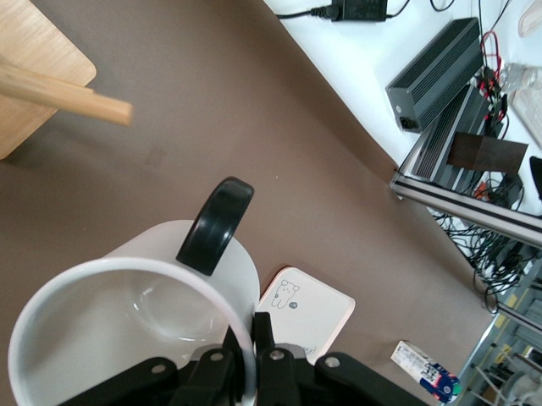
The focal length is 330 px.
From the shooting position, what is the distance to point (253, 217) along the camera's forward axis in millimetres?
608

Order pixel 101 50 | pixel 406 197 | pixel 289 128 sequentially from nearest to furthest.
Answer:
pixel 101 50, pixel 289 128, pixel 406 197

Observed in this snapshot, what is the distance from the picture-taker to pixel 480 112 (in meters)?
0.79

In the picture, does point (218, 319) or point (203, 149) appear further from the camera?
point (203, 149)

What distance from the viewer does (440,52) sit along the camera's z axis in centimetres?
66.5

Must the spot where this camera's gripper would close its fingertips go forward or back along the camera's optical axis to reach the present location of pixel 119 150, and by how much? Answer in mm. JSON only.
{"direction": "forward", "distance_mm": 284}

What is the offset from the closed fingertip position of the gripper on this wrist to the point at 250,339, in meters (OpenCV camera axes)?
(0.001, -0.009, -0.033)

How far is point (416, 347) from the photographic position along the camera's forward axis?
3.544 ft

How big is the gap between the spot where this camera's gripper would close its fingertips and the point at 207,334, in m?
0.06

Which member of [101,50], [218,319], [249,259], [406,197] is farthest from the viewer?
[406,197]

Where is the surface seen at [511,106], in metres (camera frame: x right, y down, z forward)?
(0.680, -0.285, 0.928)

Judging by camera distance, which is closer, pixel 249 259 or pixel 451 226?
pixel 249 259

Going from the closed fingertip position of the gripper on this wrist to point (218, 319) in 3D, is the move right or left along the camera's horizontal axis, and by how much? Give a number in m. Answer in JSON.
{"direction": "left", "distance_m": 0.025}

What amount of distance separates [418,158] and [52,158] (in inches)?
29.46

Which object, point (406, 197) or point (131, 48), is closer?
point (131, 48)

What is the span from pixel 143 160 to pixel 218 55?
0.617 ft

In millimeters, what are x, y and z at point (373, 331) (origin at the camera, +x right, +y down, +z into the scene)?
(302, 379, 985)

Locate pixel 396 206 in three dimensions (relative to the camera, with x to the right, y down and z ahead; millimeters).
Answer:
(316, 0, 841)

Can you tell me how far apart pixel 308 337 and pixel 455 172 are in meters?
0.55

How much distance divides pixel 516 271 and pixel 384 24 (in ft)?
3.75

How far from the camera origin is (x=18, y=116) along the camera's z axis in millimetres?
373

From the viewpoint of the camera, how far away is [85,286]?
154 millimetres

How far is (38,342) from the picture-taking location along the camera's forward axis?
0.13m

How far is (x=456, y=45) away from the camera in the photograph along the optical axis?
2.212ft

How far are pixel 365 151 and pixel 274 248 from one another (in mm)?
288

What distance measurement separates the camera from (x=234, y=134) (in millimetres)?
533

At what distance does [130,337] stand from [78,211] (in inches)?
12.82
